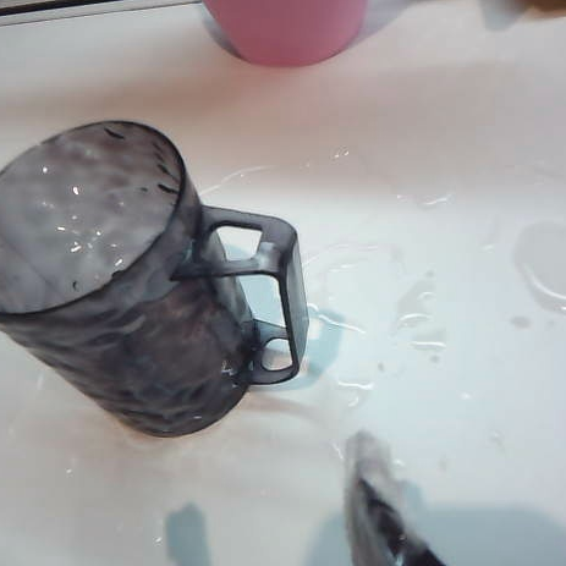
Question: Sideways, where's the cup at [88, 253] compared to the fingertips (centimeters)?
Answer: That's 4.1 cm left.

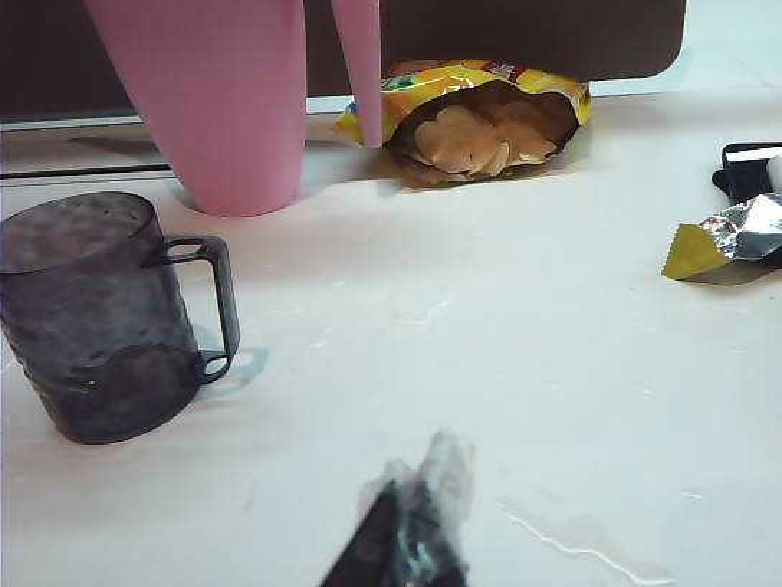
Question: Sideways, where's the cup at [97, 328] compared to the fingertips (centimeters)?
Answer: That's 15.6 cm left.

